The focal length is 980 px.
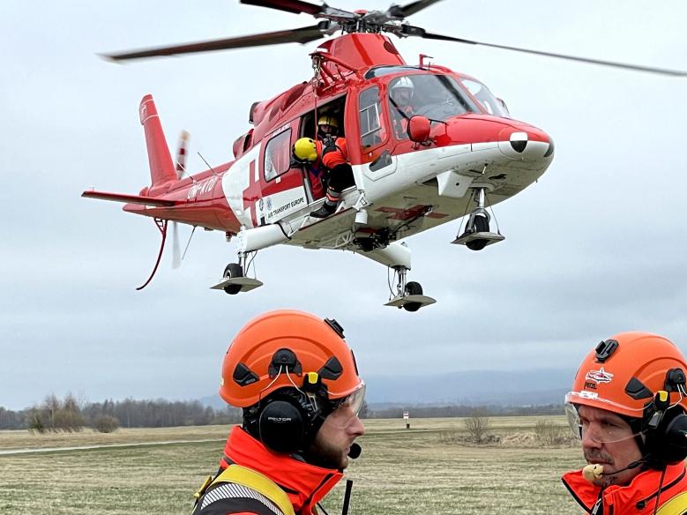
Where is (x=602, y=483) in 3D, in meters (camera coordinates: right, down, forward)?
(1.10, 0.96, 4.11)

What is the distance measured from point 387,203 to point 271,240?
8.80 ft

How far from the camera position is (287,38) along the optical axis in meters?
16.3

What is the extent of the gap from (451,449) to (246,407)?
3554 centimetres

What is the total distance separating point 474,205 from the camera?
49.0 feet

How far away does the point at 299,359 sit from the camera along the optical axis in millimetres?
3472

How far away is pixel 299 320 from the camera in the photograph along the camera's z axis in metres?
3.56

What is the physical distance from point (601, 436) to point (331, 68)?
43.8 feet

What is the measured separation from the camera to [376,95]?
50.8 feet

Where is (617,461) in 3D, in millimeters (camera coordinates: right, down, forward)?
(1173, 874, 4126)

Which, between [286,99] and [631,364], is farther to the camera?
[286,99]

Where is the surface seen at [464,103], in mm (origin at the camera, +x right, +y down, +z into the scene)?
(1880, -2396, 15109)

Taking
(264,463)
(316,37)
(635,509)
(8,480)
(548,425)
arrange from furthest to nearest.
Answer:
(548,425) > (8,480) > (316,37) > (635,509) > (264,463)

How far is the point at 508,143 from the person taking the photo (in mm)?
13767

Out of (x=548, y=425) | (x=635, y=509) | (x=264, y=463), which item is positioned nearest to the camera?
(x=264, y=463)

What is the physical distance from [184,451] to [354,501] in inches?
687

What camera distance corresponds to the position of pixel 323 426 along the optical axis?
3.50m

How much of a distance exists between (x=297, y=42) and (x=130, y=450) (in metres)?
25.6

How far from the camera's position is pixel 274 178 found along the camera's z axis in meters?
17.2

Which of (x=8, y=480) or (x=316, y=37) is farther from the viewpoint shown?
(x=8, y=480)

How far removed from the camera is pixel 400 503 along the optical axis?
725 inches

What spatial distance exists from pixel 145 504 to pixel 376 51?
9324mm

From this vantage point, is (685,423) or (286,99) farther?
(286,99)
